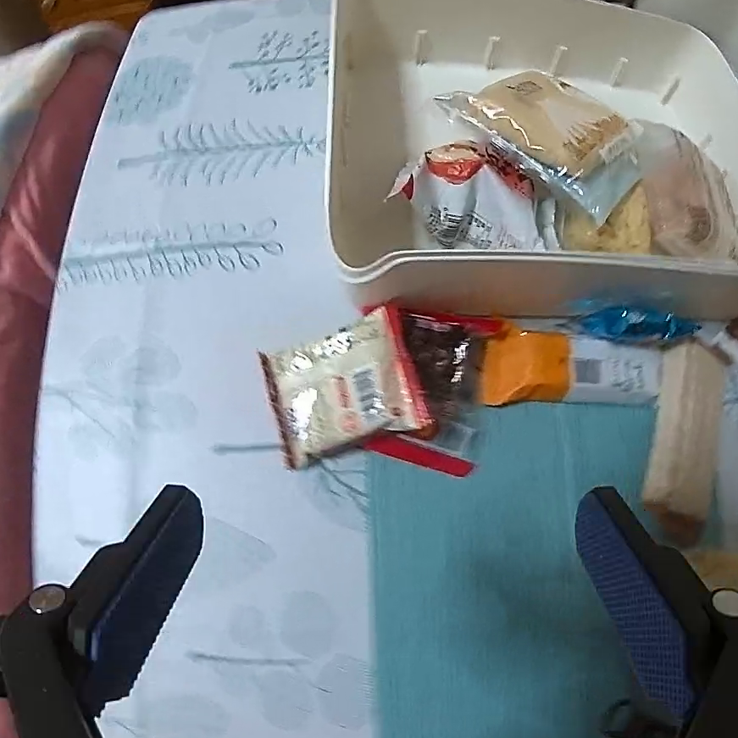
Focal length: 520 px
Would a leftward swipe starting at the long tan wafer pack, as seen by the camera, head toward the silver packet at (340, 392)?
yes
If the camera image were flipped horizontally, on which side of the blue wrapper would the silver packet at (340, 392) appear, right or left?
right
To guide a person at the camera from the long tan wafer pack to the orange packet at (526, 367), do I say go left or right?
left
